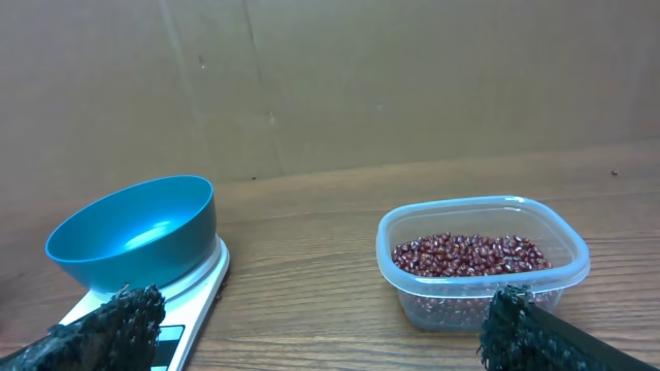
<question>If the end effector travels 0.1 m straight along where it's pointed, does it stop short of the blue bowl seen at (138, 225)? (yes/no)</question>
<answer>yes</answer>
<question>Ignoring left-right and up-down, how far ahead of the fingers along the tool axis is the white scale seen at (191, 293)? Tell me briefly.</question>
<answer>Close to 0.195 m.</answer>
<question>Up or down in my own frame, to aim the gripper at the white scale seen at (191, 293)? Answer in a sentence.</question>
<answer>Move the gripper down.</answer>
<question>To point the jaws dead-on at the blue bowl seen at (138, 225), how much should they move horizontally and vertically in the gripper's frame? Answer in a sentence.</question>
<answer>Move 0.243 m left and 0.153 m down.</answer>
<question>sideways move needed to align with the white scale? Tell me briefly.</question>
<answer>Roughly 0.143 m left.</answer>
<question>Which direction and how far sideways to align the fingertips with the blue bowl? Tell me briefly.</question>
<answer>Maybe 0.243 m left.</answer>
